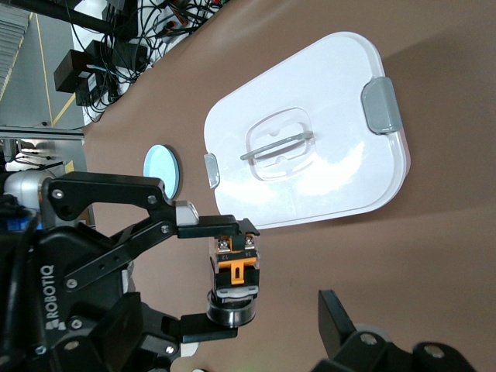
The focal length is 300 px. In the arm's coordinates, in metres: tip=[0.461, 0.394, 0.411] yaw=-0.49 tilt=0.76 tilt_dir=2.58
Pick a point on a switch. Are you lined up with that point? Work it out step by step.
Switch: at (235, 270)
Spot straight below the gripper: (423, 210)
Gap right in the image ~ -0.016 m
Gap up in the image ~ 0.005 m (measured in the arm's xy plane; from this camera angle, the point appears below the landing spot)
Image right, in the arm's axes = (cos(yaw), sin(yaw)) = (cos(-0.49), sin(-0.49)) = (0.882, -0.471)
Image up, in the arm's axes = (-sin(yaw), cos(yaw)) = (0.471, 0.882)
Move = gap right * image right + gap up * image up = -0.016 * (0.882, -0.471) + 0.005 * (0.471, 0.882) = (-0.012, 0.012) m
New position = tip + move = (0.461, 0.394) + (-0.012, 0.012) = (0.449, 0.406) m
Length of the move = sqrt((-0.012)**2 + 0.012**2) = 0.017 m
Lined up (within 0.02 m)? 0.017 < 0.02, so yes
